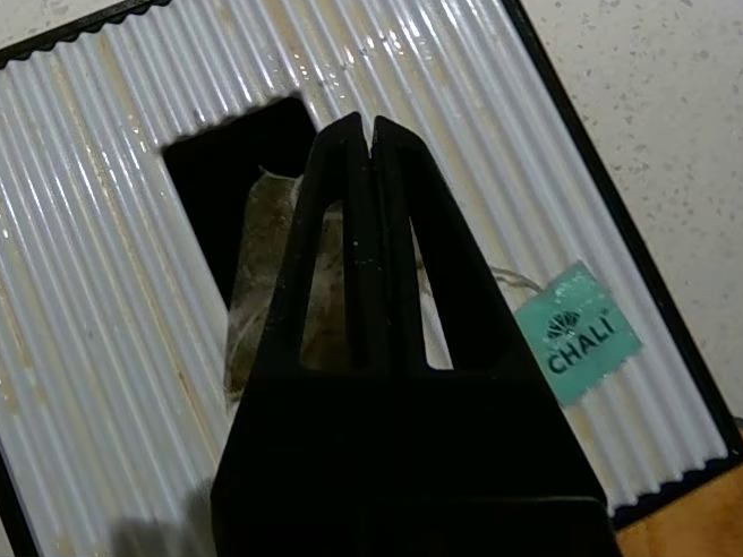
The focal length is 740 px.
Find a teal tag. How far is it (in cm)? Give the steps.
Pixel: (582, 339)
Endpoints: (539, 293), (605, 374)
Span in pixels = sqrt((605 - 539)^2 + (374 - 293)^2) = 104 px
True span: about 1.9 cm
Depth = focal length * true span / span in pixels = 740 * 1.9 / 104 = 13.5 cm
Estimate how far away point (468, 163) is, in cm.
14.6
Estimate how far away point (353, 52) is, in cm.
14.9
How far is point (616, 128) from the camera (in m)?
0.306
